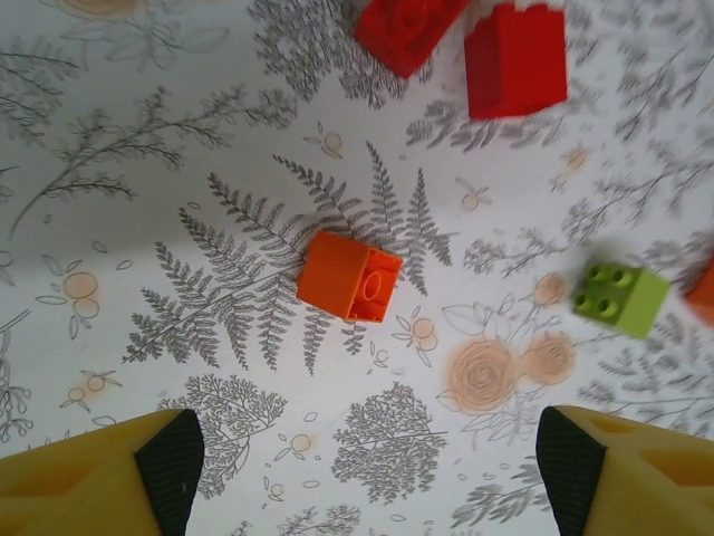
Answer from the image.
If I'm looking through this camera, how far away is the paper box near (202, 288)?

no paper box in this image

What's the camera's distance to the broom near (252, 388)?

broom not visible

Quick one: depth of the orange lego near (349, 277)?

0.177 meters

